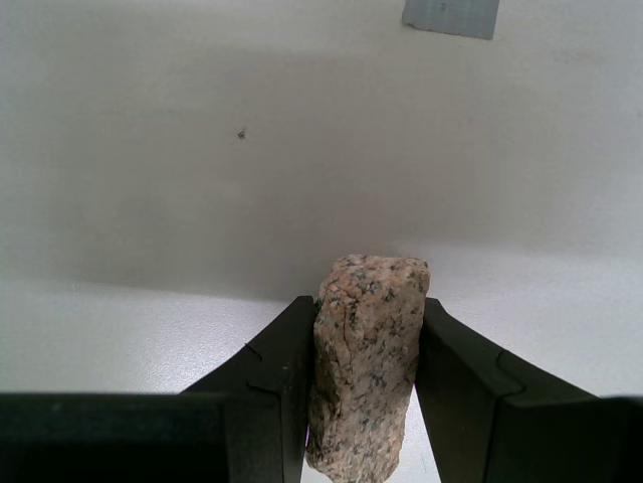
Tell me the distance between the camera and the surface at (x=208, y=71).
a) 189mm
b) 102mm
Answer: b) 102mm
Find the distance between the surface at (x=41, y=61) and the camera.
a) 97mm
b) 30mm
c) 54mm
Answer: a) 97mm
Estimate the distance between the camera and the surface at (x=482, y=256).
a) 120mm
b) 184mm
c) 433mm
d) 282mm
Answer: a) 120mm
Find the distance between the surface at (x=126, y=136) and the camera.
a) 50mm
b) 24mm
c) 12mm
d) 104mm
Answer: d) 104mm
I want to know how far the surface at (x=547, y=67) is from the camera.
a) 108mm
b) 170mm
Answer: a) 108mm
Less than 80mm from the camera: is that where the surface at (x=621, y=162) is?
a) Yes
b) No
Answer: b) No
